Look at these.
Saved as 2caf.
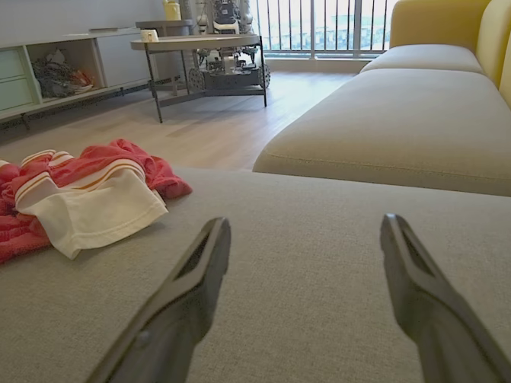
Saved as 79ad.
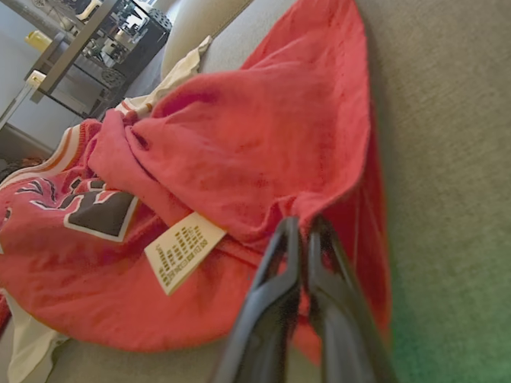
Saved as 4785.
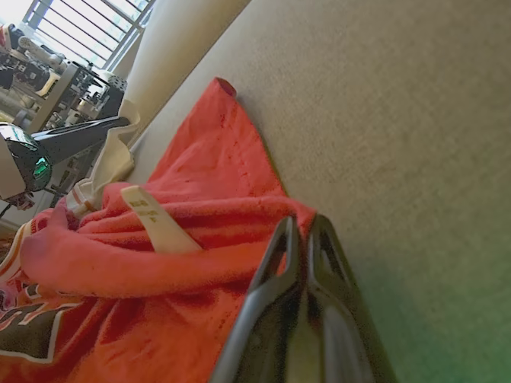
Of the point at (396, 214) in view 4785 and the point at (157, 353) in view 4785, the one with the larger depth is the point at (157, 353) in view 4785.
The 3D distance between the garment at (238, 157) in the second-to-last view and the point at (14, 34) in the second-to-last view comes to 3.8 meters.
